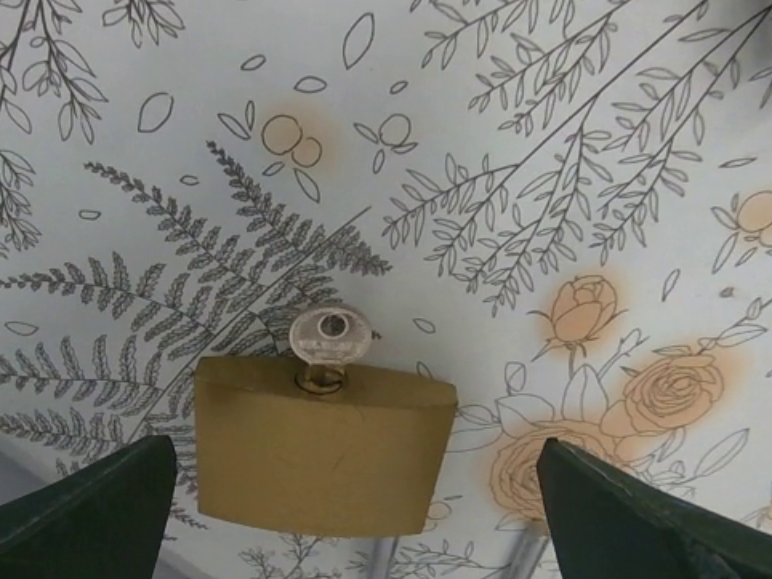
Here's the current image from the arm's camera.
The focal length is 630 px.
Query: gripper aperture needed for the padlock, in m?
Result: approx. 0.066 metres
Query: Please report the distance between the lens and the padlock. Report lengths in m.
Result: approx. 0.159 metres
